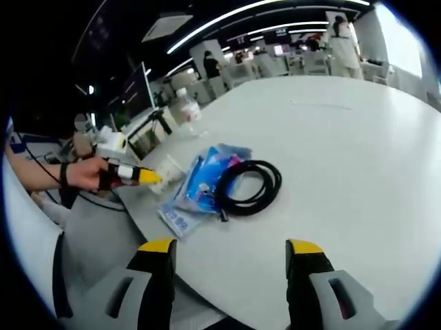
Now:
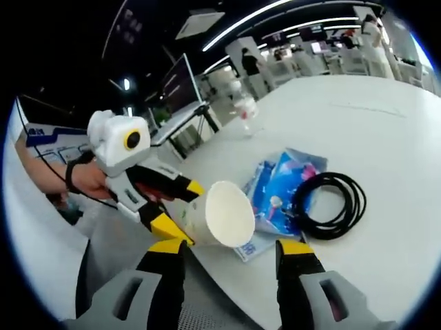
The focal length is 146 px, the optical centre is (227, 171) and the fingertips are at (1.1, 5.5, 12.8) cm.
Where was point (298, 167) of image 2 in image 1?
[224, 158]
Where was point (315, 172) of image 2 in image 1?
[240, 161]
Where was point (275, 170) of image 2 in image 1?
[204, 162]
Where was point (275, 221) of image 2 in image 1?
[201, 202]
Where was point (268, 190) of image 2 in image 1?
[197, 178]
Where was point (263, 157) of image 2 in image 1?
[198, 152]
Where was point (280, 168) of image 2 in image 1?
[209, 160]
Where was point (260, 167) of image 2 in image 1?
[196, 161]
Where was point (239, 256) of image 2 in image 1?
[174, 231]
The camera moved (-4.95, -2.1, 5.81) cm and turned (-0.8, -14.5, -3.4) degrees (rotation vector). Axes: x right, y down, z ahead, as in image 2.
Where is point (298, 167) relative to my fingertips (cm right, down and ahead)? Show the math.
Same point in image 1: (224, 158)
Lens distortion: too large to triangulate
Depth ≈ 22.8 cm
Right of the camera ≈ 12.1 cm
Down from the camera ≈ -0.7 cm
Offset = (right, down, depth) − fingertips = (12.1, -0.7, 22.8) − (1.1, 5.5, 12.8) = (11.0, -6.2, 10.0) cm
Between the fingers? no
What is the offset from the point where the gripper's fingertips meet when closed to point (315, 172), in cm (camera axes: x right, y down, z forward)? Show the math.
Same point in image 1: (240, 161)
Lens distortion: too large to triangulate
Depth ≈ 21.2 cm
Right of the camera ≈ 14.8 cm
Down from the camera ≈ 0.1 cm
Offset = (right, down, depth) − fingertips = (14.8, 0.1, 21.2) − (1.1, 5.5, 12.8) = (13.7, -5.4, 8.4) cm
Between the fingers? no
